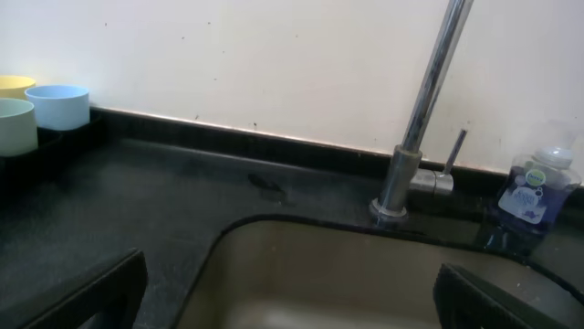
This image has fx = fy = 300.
If the end effector travels 62 centimeters straight along where it's pointed, does it stop short of the tap? Reply YES or NO.

NO.

How far left or right should I steer the arm to line up with the tap (cm)?

14.7 centimeters to the right.

